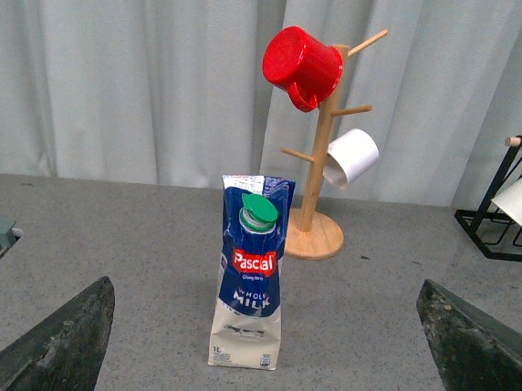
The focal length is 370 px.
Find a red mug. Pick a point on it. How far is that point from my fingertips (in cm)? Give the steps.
Where the fingertips would meet: at (261, 301), depth ~ 10.2 cm
Red mug: at (301, 65), depth ~ 39.5 cm
Ahead = object depth - fingertip depth = 39.5 - 10.2 = 29.3 cm
Right of the fingertips ~ 6.9 cm
Down from the fingertips ~ -19.5 cm
Straight-line distance = sqrt(ahead**2 + right**2 + down**2) = sqrt(29.3**2 + 6.9**2 + (-19.5)**2) = 35.9 cm
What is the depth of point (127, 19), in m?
0.570
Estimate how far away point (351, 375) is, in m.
0.394
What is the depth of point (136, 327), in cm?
43.1
